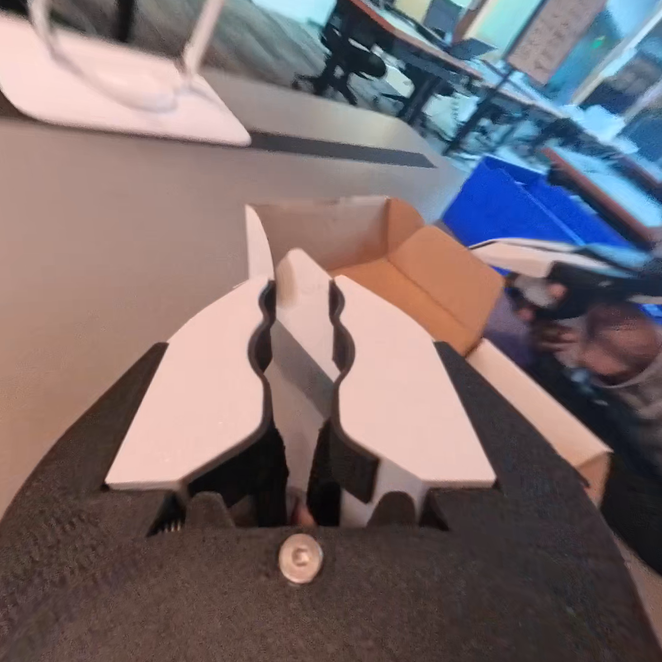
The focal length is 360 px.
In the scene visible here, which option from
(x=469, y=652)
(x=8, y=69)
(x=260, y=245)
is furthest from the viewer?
(x=8, y=69)

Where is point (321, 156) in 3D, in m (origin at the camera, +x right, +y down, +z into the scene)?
(-0.015, -0.241, 0.483)

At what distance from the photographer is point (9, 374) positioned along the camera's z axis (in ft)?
0.520

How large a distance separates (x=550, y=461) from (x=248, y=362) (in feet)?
0.208

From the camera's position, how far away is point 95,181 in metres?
0.253

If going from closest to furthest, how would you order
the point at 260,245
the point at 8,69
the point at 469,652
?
the point at 469,652, the point at 260,245, the point at 8,69

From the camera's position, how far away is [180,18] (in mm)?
2588

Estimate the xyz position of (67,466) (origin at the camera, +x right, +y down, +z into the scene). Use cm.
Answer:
(-4.7, 2.4, 6.3)

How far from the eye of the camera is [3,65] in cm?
27.0

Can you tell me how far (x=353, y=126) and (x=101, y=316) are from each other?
1.912 ft

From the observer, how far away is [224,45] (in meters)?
2.686

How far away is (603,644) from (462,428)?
3.3 centimetres

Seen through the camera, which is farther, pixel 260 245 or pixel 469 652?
pixel 260 245

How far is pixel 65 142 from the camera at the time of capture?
0.261m

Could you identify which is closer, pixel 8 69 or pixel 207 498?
pixel 207 498

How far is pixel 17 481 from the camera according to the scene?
141 mm

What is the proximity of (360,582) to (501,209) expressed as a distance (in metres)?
0.515

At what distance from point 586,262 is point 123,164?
1.221ft

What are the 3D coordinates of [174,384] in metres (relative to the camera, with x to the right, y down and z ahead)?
(-0.036, 0.012, 0.080)

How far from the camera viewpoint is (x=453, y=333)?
27.0cm

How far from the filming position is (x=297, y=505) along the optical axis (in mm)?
196

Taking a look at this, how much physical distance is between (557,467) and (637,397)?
0.348 meters
